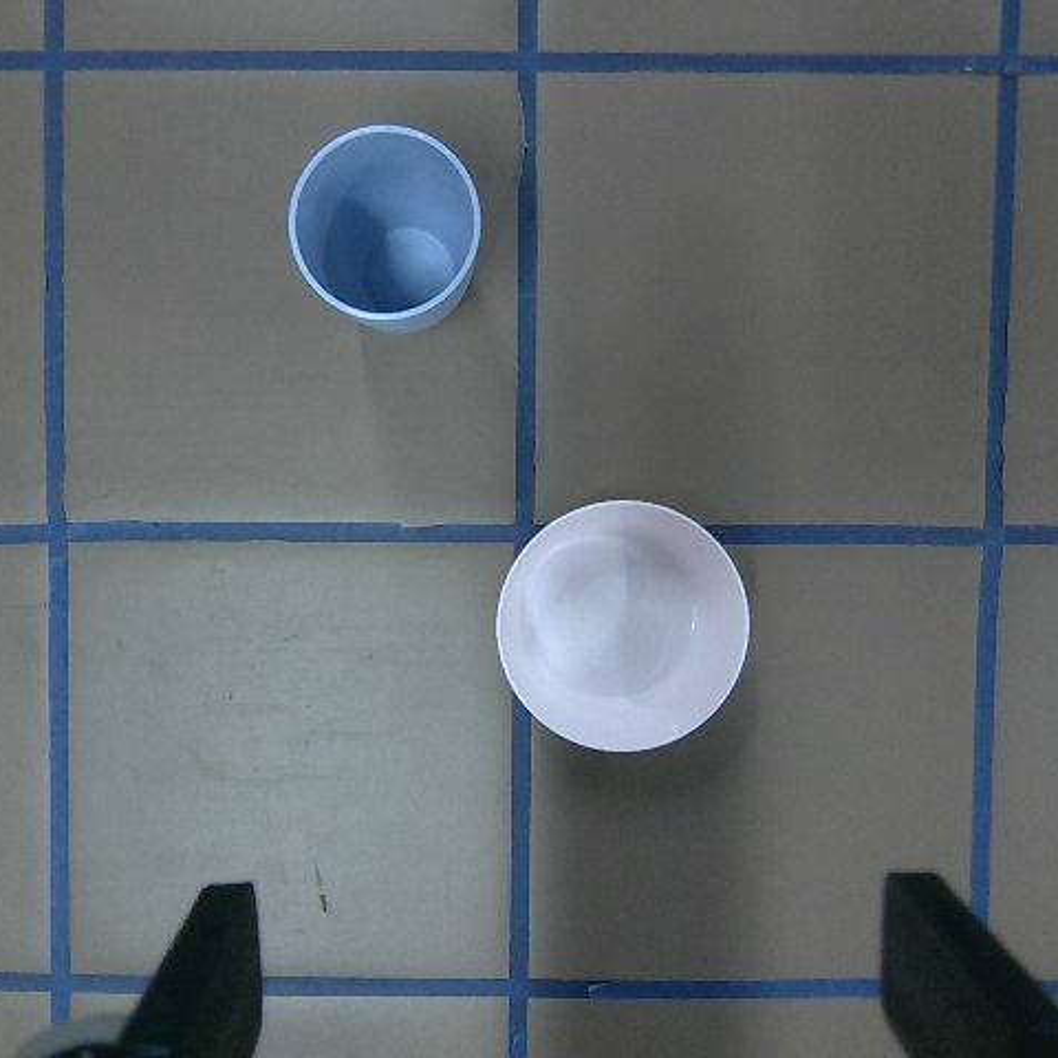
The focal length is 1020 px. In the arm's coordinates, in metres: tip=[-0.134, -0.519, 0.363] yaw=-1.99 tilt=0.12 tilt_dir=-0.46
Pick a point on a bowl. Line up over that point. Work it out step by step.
Bowl: at (627, 624)
Where the gripper would land: (513, 654)
Gap right in the picture ~ 0.060 m
Gap up in the picture ~ 0.011 m
Picture right, in the arm's axes = (cos(yaw), sin(yaw)) = (cos(-1.99), sin(-1.99)) = (-0.407, -0.913)
Picture up, in the arm's axes = (-sin(yaw), cos(yaw)) = (0.913, -0.407)
Move = gap right * picture right + gap up * picture up = 0.060 * (-0.407, -0.913) + 0.011 * (0.913, -0.407) = (-0.014, -0.059) m
New position = tip + move = (-0.134, -0.519) + (-0.014, -0.059) = (-0.148, -0.578) m
Distance to move = sqrt((-0.014)**2 + (-0.059)**2) = 0.061 m
Lined up already (within 0.02 m)? 0.061 >= 0.02, so no
